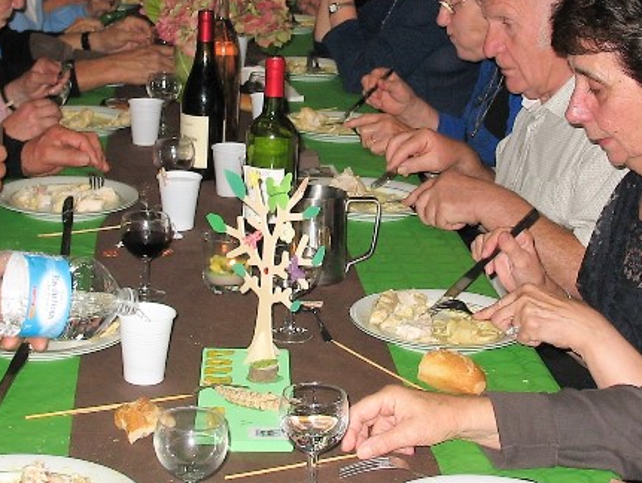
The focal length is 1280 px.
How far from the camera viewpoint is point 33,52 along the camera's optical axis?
4.87 meters

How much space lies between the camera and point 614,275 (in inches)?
90.9

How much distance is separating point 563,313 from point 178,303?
0.69 m

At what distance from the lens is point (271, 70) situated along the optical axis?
2698 mm

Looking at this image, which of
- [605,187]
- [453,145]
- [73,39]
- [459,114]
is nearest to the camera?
[605,187]

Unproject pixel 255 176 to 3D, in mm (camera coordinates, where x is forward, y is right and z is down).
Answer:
(1958, -100, -100)

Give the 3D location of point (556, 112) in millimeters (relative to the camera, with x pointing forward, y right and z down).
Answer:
(3005, 555, -304)

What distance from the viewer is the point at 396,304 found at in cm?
225

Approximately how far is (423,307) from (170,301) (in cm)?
45

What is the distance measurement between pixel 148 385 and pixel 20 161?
1636 millimetres

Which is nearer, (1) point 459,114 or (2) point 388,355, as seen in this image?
(2) point 388,355

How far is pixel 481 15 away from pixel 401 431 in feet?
6.93

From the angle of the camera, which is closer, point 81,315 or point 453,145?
point 81,315

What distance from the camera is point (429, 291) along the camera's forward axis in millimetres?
2362

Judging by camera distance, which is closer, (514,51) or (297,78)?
(514,51)

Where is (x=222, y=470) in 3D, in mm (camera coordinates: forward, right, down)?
(1666, -126, 292)

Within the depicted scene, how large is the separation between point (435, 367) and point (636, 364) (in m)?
0.32

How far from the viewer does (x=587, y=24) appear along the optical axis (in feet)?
7.19

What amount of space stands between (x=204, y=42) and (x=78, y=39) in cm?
209

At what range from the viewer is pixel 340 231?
7.79 ft

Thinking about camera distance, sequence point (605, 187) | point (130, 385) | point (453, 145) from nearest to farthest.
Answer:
point (130, 385) < point (605, 187) < point (453, 145)

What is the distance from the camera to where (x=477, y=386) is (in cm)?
193

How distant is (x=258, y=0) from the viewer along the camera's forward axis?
4234 mm
